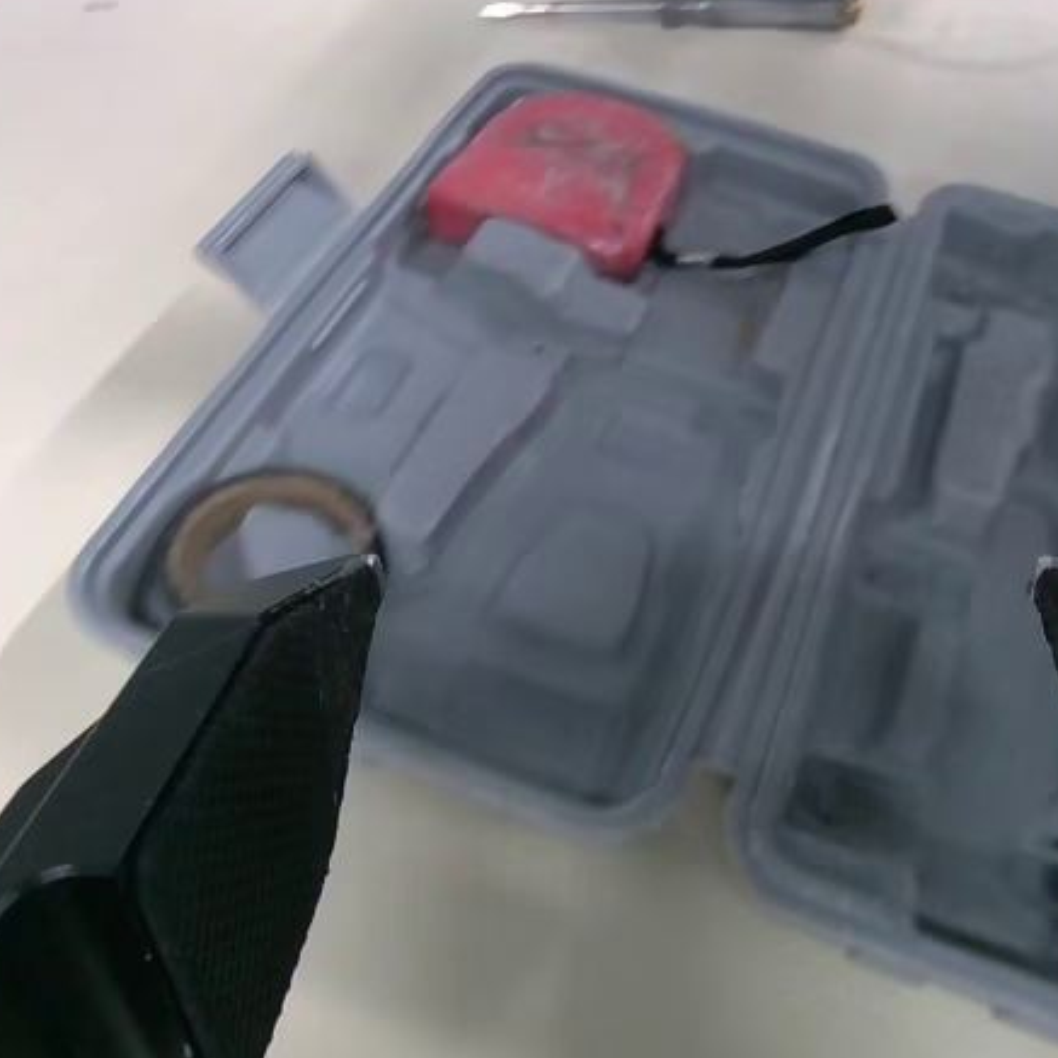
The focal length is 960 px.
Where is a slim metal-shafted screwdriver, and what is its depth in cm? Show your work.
Position in the image: (737, 6)
Opposite edges: (483, 7), (860, 7)
Size in pixels = 860 - 483 = 377 px
Real size ≈ 13.3 cm
Distance = focal length × real size / size in pixels = 960 × 13.3 / 377 = 33.9 cm
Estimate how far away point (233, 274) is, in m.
0.207
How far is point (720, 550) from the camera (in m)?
0.203
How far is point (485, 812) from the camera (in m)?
0.173
